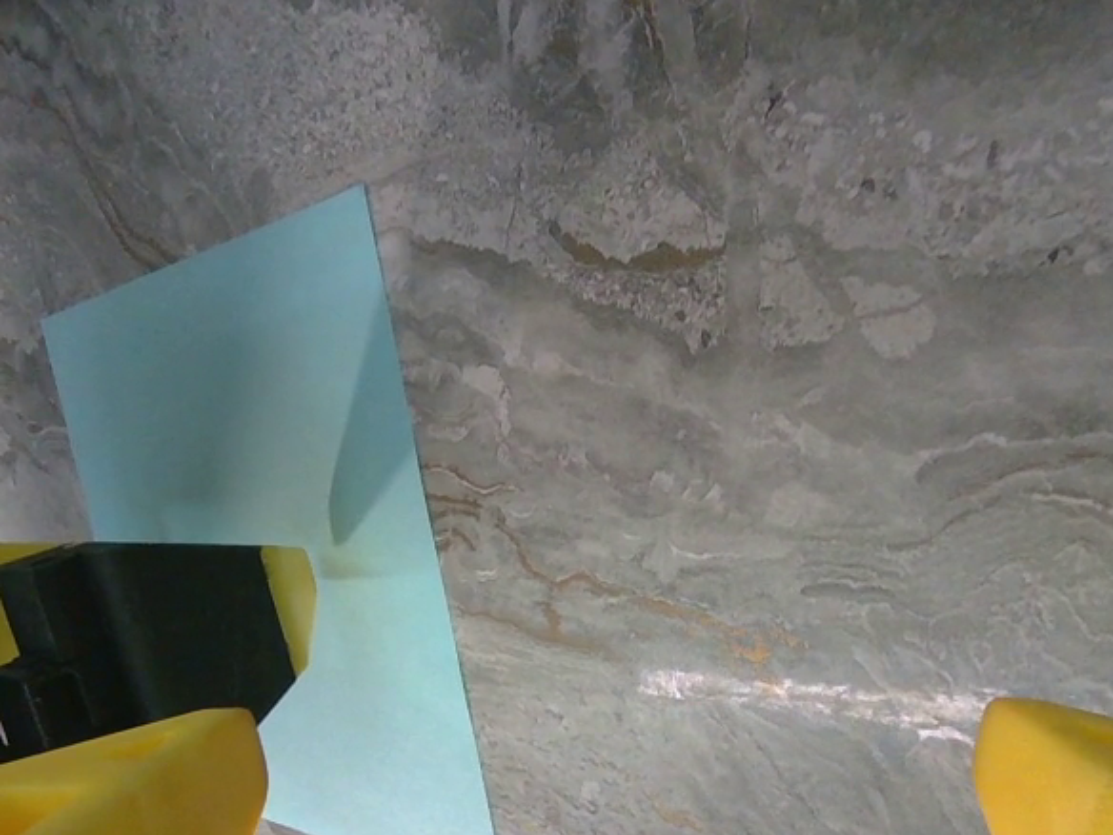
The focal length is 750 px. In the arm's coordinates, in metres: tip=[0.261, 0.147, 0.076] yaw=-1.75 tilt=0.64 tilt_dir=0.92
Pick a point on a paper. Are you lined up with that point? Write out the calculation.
Paper: pixel (231, 422)
Where the gripper would land if lowered vertically: (793, 593)
Error right in the picture ≈ -0.181 m
Error up in the picture ≈ 0.025 m
Picture right, in the arm's axes = (cos(yaw), sin(yaw)) = (cos(-1.75), sin(-1.75)) = (-0.178, -0.984)
Picture up, in the arm's axes = (-sin(yaw), cos(yaw)) = (0.984, -0.178)
Move = error right × picture right + error up × picture up = -0.181 × (-0.178, -0.984) + 0.025 × (0.984, -0.178) = (0.057, 0.174) m
New position = tip + move = (0.261, 0.147) + (0.057, 0.174) = (0.318, 0.321) m
Length of the move = √(0.057² + 0.174²) = 0.183 m
Lined up (within 0.02 m)? 0.183 ≥ 0.02, so no
